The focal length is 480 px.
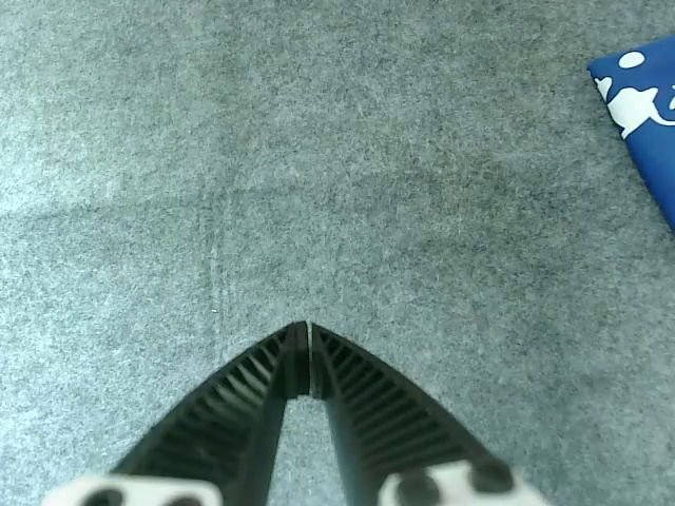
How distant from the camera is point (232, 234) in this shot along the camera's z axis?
0.969 ft

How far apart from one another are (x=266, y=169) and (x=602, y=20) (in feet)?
0.731

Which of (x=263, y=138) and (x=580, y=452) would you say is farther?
(x=263, y=138)

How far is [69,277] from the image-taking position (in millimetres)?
306

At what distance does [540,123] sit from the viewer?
0.923ft

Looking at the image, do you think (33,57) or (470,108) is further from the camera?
(33,57)

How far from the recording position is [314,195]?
11.52 inches

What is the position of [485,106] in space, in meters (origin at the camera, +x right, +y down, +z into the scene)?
(0.091, -0.089, 0.288)

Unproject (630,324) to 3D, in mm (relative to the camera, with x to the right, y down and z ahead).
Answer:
(157, 37, 254)

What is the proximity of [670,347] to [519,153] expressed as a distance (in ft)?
0.429

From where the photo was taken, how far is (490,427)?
25.5cm

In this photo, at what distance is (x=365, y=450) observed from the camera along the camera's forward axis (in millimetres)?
89

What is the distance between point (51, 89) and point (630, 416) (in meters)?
0.413

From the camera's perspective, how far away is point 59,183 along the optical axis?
0.318 meters

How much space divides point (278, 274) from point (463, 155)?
131 mm

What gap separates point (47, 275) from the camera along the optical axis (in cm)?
30.8

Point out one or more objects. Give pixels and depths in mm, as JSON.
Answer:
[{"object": "blue shirt", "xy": [642, 105], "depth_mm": 259}]

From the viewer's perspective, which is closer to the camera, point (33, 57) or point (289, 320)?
point (289, 320)
